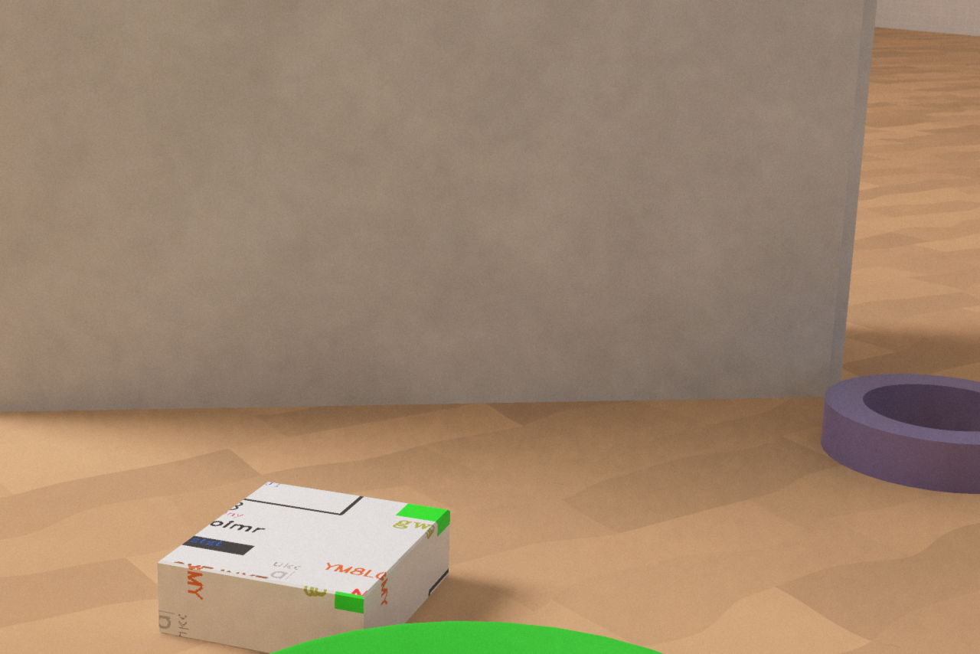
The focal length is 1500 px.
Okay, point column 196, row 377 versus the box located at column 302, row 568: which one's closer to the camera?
the box located at column 302, row 568
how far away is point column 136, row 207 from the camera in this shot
~74.7 cm
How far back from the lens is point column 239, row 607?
~51.7 cm
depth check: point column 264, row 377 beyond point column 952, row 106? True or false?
false
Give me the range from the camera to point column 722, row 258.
~80.2 cm
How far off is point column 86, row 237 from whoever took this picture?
~74.6 cm
